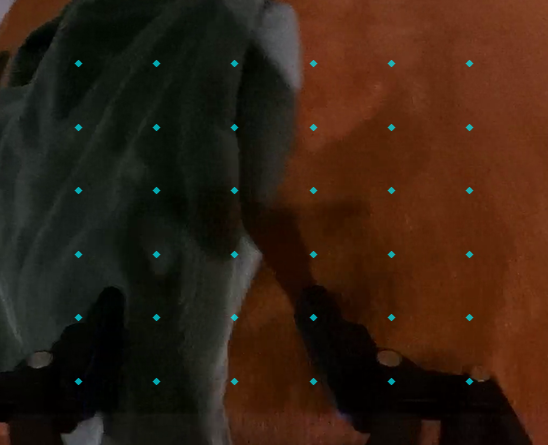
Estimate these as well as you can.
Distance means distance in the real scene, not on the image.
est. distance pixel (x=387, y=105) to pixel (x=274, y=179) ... 59 mm
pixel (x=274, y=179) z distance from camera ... 140 mm
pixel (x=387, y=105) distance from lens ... 130 mm
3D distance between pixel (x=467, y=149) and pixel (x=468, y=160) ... 4 mm
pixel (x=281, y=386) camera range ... 120 mm
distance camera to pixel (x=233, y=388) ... 123 mm
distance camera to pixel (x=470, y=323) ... 100 mm
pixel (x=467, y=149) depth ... 111 mm
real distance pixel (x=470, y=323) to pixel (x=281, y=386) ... 75 mm
